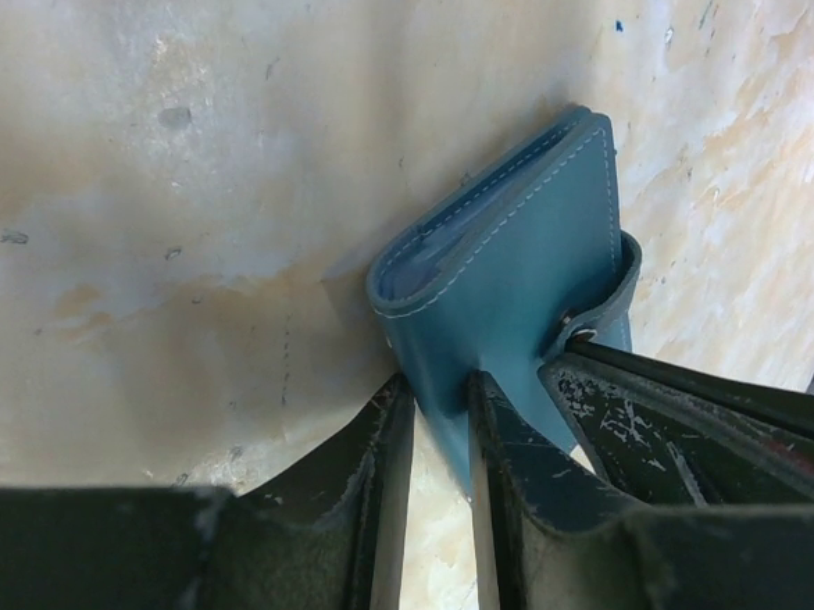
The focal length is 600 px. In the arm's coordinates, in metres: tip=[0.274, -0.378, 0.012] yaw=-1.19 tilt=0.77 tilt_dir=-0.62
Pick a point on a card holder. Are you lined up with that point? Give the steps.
Card holder: at (504, 279)
Spot straight below the gripper: (434, 386)
Gap right in the picture ≈ 0.013 m
Gap up in the picture ≈ 0.029 m
Picture right, in the arm's axes = (cos(yaw), sin(yaw)) = (cos(-1.19), sin(-1.19)) = (0.372, -0.928)
Picture up, in the arm's axes = (-sin(yaw), cos(yaw)) = (0.928, 0.372)
Move = gap right · picture right + gap up · picture up = 0.013 · (0.372, -0.928) + 0.029 · (0.928, 0.372) = (0.032, -0.001) m
Goal = tip + move = (0.274, -0.378) + (0.032, -0.001) = (0.306, -0.379) m
Distance to move = √(0.032² + (-0.001)²) = 0.032 m
Lined up (within 0.02 m)? 0.032 ≥ 0.02, so no
